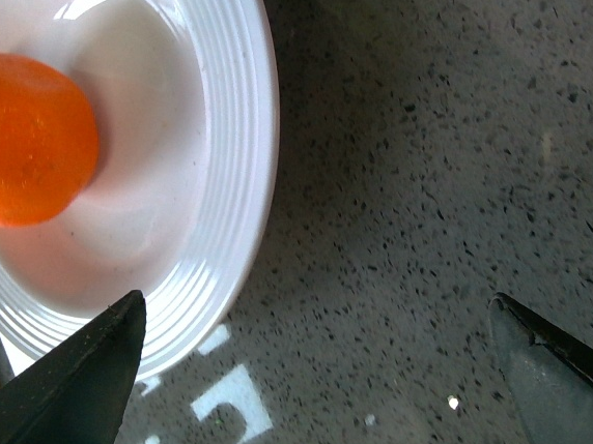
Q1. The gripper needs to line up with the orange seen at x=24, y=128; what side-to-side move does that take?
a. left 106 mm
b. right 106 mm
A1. a

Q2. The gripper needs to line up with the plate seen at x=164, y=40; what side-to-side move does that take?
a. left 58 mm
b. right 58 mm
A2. a

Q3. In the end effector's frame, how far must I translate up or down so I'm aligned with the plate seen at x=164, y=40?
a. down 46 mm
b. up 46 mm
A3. b

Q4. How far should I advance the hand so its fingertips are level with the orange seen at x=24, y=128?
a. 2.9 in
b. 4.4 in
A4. a

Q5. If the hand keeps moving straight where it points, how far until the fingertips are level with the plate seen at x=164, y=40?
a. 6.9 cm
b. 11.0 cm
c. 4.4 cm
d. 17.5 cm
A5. b

